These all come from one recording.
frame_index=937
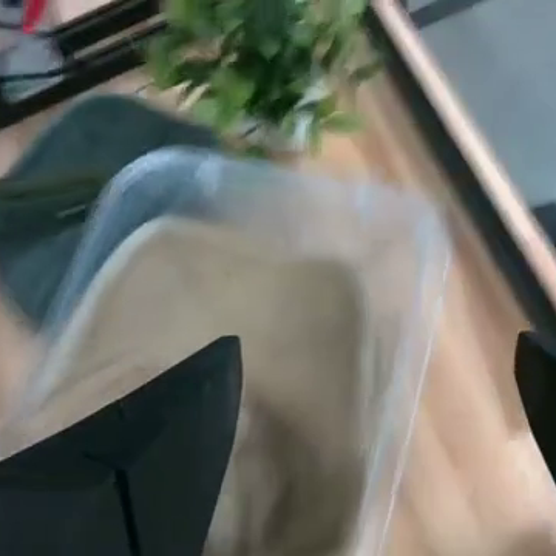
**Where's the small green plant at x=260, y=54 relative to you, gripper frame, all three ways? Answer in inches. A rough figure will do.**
3 inches left, 3 inches up and 10 inches forward.

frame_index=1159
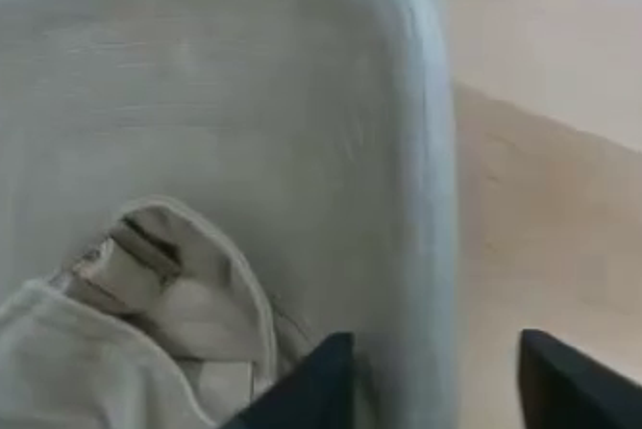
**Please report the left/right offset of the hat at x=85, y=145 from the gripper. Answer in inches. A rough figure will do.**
Just about 3 inches left.

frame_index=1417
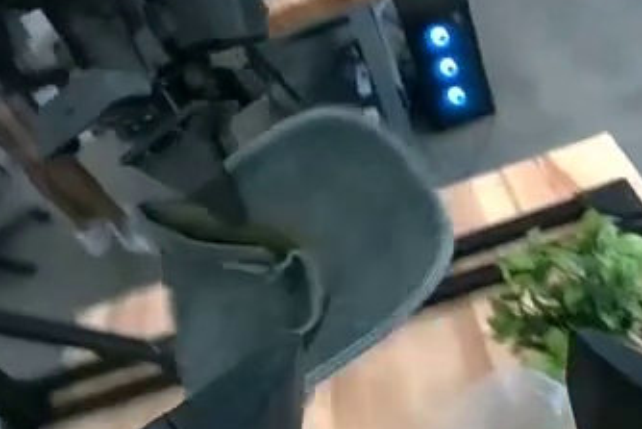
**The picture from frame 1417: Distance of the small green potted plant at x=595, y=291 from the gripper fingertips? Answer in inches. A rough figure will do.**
About 15 inches straight-line.

